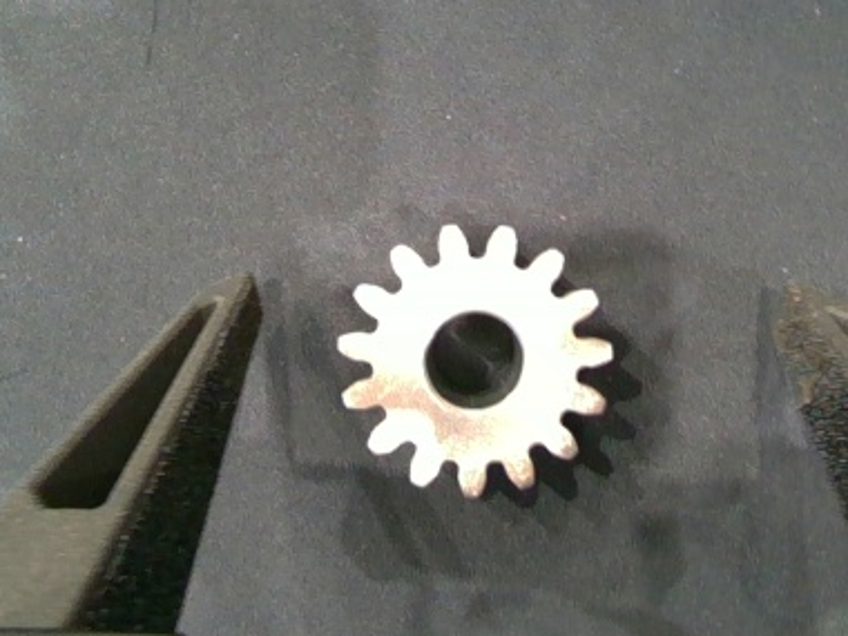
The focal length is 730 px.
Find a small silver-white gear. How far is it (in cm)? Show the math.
Pixel: (474, 436)
Edge pixels: (374, 371), (607, 343)
Size in the image = √((607 − 374)² + (371 − 343)²) = 235 px
Physical size ≈ 3.6 cm
Distance = focal length × physical size ÷ size in the image = 730 × 3.6 ÷ 235 = 11.2 cm
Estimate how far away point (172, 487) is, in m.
0.088
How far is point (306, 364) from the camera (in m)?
0.139
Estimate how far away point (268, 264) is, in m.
0.138
